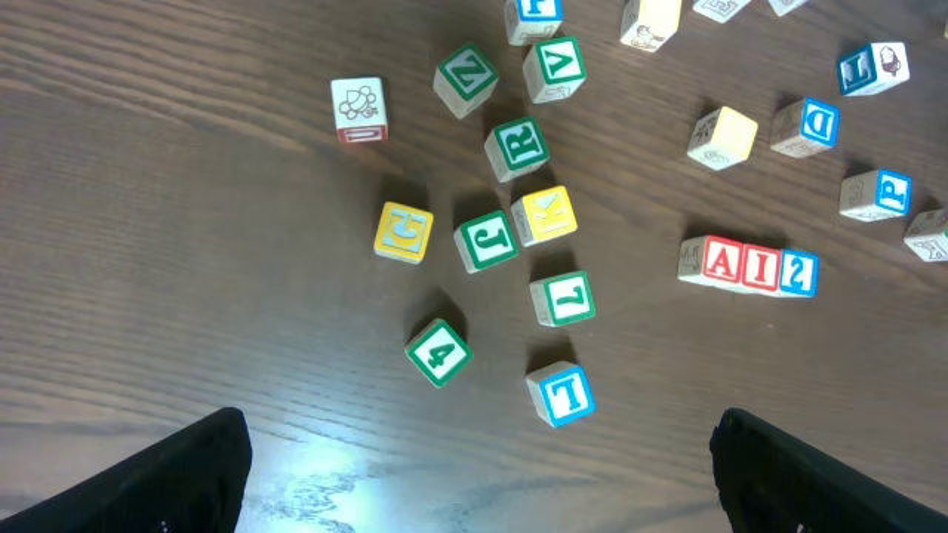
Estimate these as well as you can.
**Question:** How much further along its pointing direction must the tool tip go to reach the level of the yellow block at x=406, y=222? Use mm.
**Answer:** 198

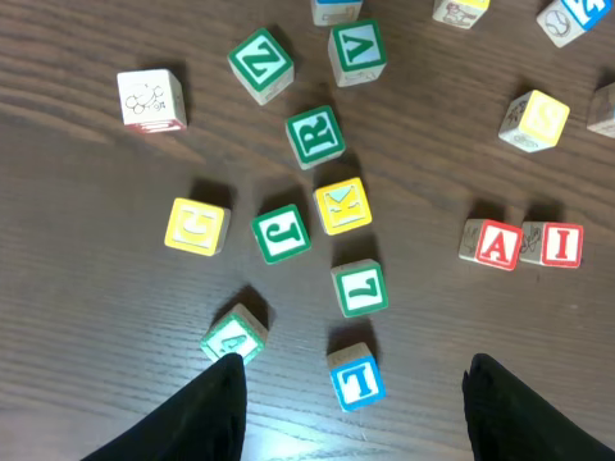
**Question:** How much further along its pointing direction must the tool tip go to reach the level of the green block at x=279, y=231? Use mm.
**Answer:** 160

